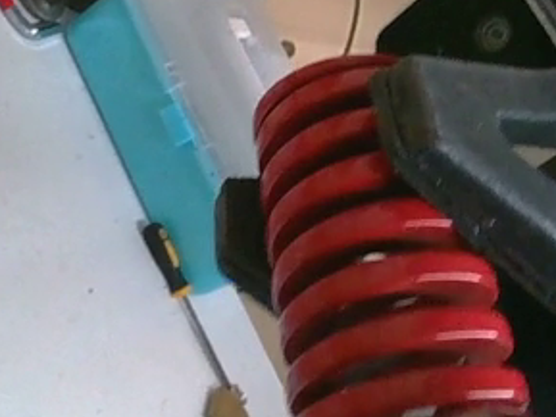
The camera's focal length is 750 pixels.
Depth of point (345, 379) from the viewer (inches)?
3.6
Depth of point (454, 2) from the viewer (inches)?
6.5
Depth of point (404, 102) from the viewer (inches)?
3.6
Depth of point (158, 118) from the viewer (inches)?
23.2
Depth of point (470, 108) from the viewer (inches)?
3.7
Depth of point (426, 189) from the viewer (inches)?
3.6
